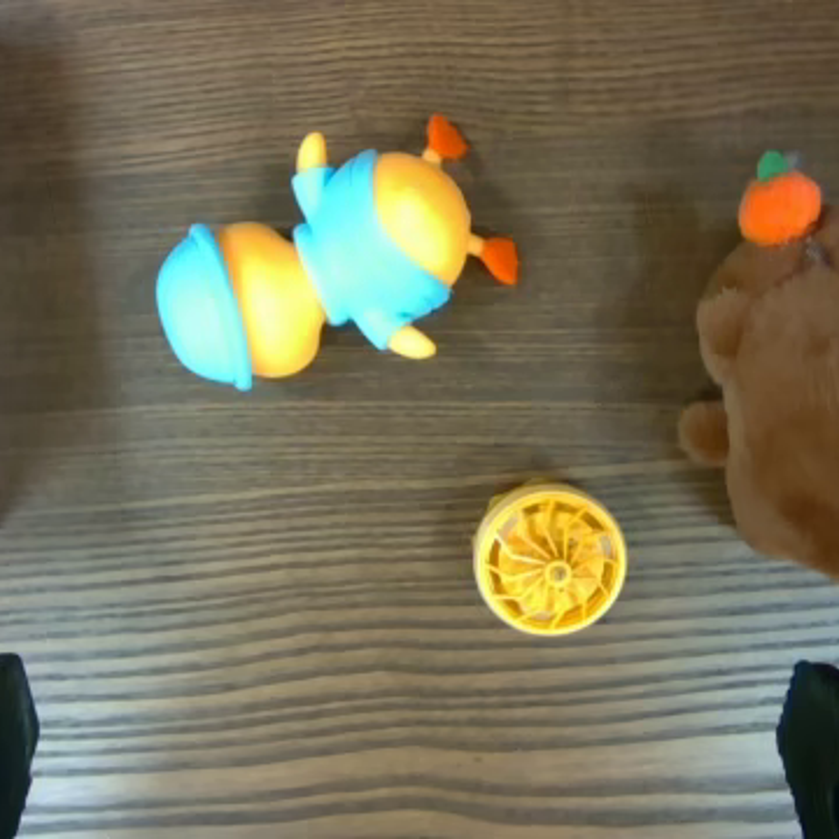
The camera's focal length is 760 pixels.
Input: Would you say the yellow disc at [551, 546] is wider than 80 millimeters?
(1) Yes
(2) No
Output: 2
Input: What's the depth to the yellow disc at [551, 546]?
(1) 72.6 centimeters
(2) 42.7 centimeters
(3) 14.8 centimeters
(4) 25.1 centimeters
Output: 4
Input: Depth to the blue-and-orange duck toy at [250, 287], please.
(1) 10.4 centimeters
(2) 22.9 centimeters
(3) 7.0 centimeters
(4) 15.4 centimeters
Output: 2
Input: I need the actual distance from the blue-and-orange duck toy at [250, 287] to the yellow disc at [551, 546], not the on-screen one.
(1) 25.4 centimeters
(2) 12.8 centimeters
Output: 2
